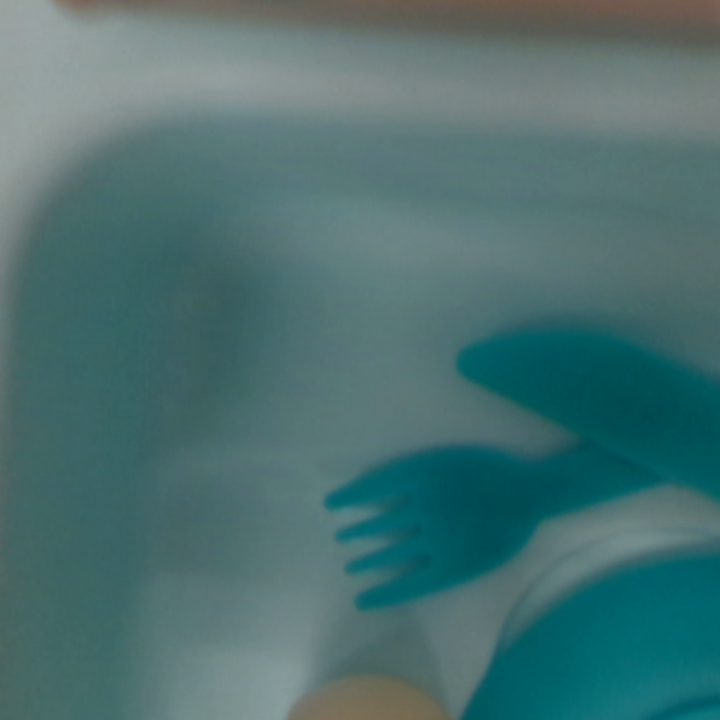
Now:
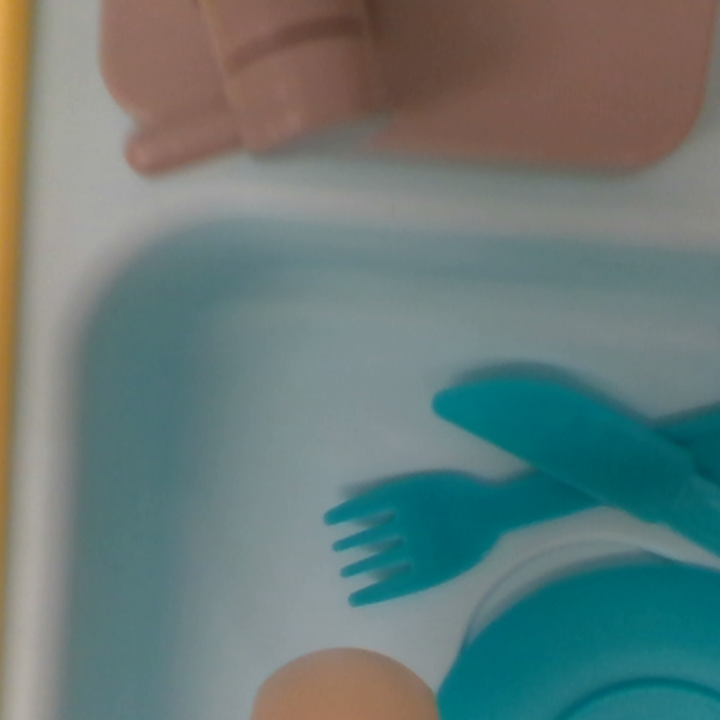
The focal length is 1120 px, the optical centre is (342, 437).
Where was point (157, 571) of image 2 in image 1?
[122, 570]
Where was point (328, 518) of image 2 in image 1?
[329, 502]
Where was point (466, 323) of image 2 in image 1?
[497, 262]
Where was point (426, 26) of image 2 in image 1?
out of view
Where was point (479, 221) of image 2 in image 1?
[524, 100]
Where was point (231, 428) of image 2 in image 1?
[211, 394]
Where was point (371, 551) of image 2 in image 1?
[381, 542]
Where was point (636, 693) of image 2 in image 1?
[712, 714]
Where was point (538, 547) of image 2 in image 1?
[587, 537]
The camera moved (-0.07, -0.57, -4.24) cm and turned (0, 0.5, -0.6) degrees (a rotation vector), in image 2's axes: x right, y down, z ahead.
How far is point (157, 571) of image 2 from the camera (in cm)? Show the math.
Match in image 1: (122, 570)
Lens distortion: small
Without the rotation = (122, 570) rotated by (0, -0.5, 0.6) degrees = (110, 568)
Parallax in x = 110 - 157 = -47 px
Pixels from centre = 110 - 342 = -232 px
Depth = (focal length * move right - pixels from centre * move ahead) / parallax = (1120 * (-0.07) - (-232) * (-4.24)) / (-47) = (-78.4 - 983.68) / (-47) = -1062.08 / (-47) = 22.6 cm
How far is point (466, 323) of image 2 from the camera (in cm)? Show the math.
Match in image 1: (497, 262)
Lens distortion: small
Without the rotation = (497, 262) rotated by (0, -0.5, 0.6) degrees = (489, 264)
Parallax in y = 264 - 323 = -59 px
Pixels from centre = 264 - 437 = -173 px
Depth = (focal length * move down - pixels from centre * move ahead) / parallax = (1120 * (-0.57) - (-173) * (-4.24)) / (-59) = (-638.4 - 733.52) / (-59) = -1371.92 / (-59) = 23.3 cm
